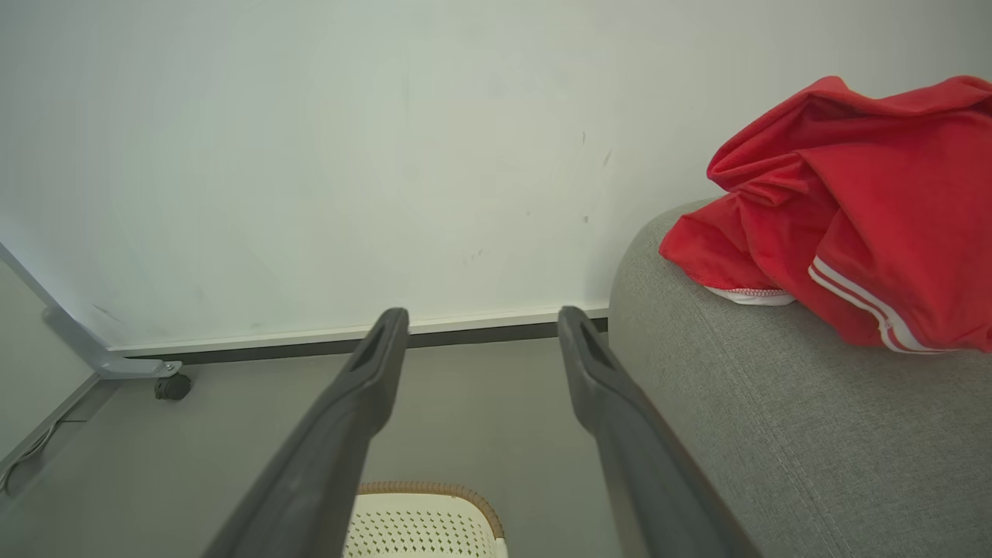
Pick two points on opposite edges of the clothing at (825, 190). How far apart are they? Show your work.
True span: about 14.9 cm
Endpoints: (825, 78), (825, 320)
Span in the image = 320 - 78 = 242 px
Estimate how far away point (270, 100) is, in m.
0.511
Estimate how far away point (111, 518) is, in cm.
59.6
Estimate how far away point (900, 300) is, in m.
0.181
